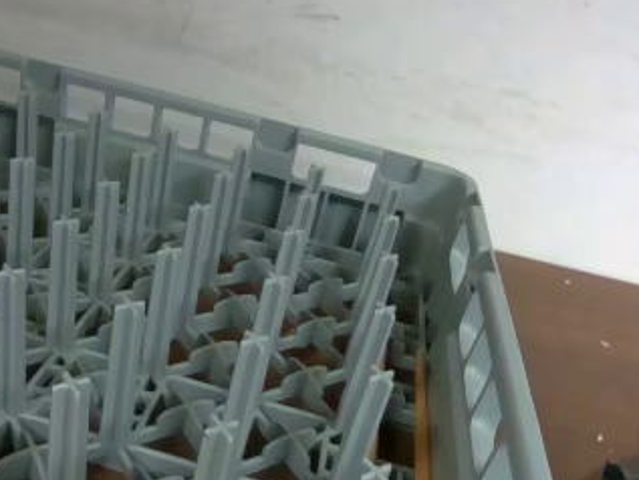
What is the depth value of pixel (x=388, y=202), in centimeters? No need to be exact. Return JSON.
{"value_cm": 47}

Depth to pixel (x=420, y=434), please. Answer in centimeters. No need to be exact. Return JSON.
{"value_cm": 34}

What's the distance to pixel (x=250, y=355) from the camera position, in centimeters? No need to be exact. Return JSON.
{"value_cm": 27}

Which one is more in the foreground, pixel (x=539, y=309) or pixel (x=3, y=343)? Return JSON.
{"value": "pixel (x=3, y=343)"}

